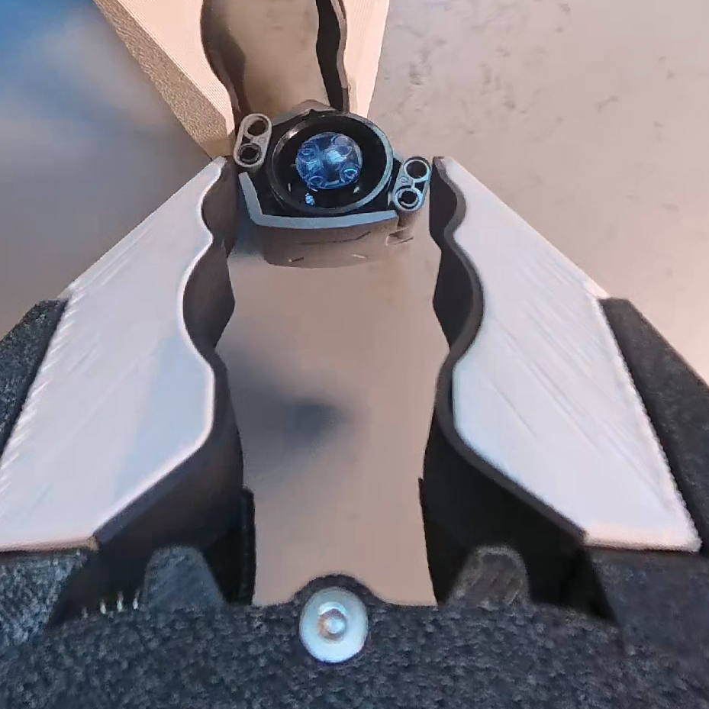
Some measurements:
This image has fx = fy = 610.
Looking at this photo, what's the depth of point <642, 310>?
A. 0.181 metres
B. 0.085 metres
A. 0.181 metres
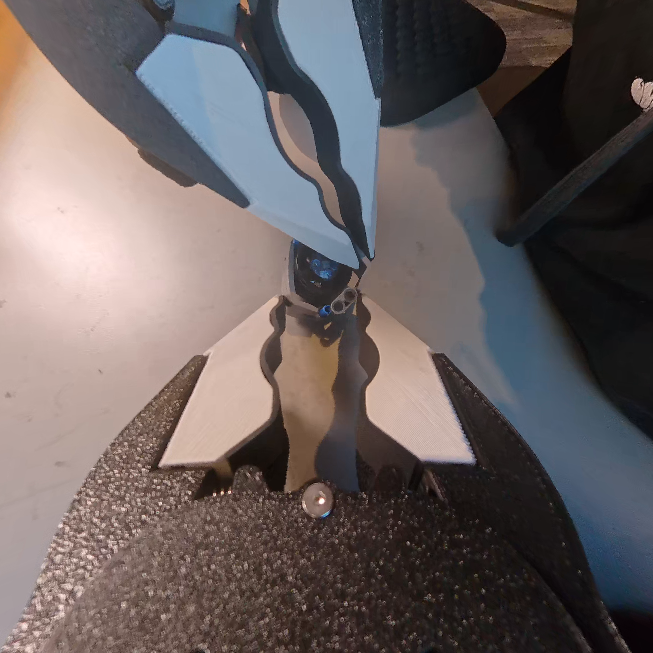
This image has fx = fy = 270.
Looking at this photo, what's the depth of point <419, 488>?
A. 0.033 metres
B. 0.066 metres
B. 0.066 metres
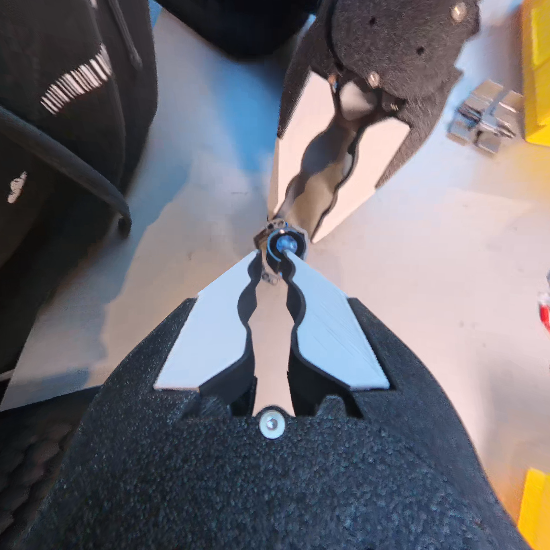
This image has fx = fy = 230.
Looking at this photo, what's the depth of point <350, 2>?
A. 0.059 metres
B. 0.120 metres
B. 0.120 metres
